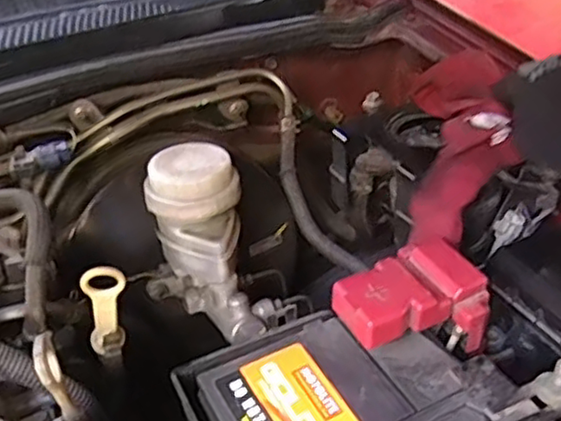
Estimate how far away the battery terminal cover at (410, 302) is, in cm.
45.5
